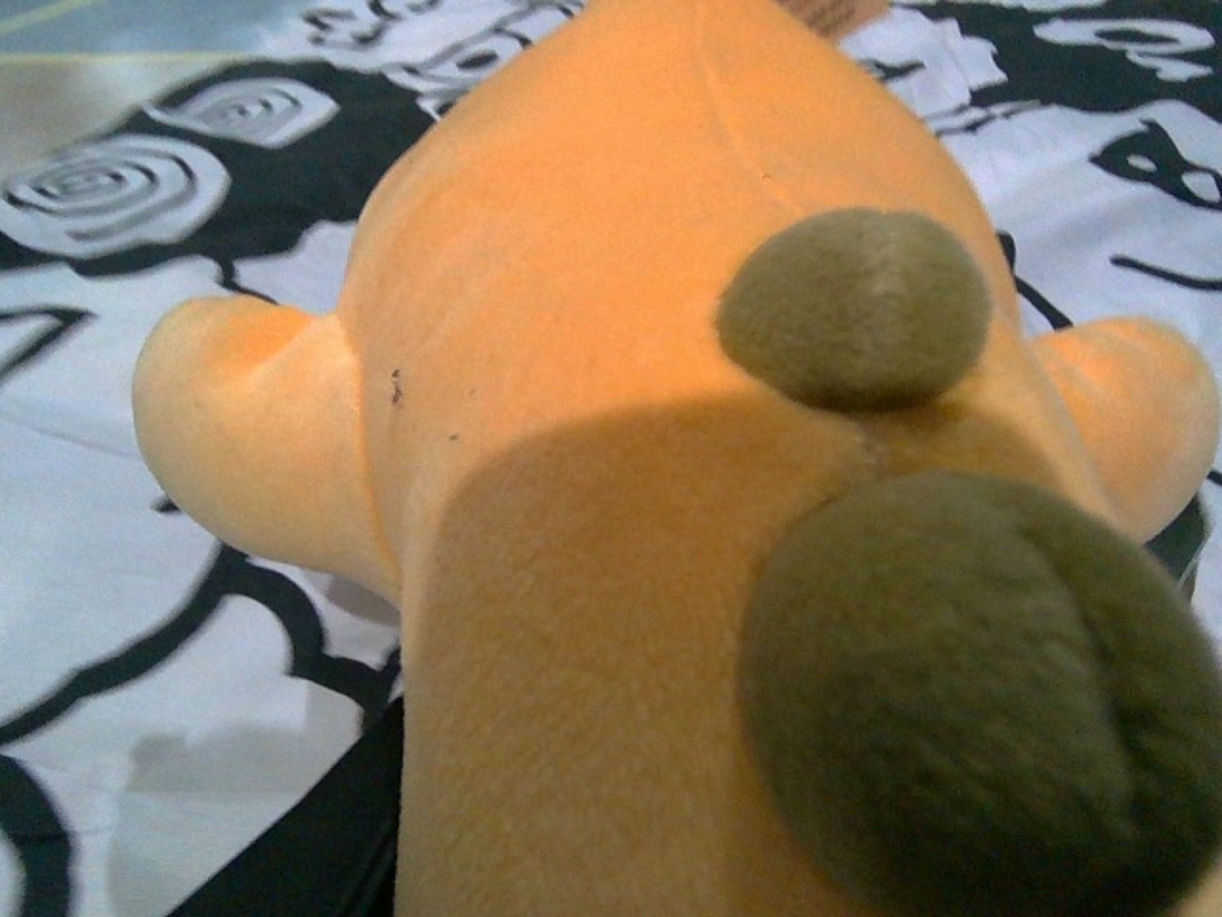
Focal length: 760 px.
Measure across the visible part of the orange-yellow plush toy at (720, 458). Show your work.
True span ≈ 18.2 cm
Opposite edges: (147, 458), (1209, 458)
Span in the image = 1209 - 147 = 1062 px
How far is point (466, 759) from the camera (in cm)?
6.6
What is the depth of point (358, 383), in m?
0.109
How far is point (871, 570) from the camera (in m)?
0.056
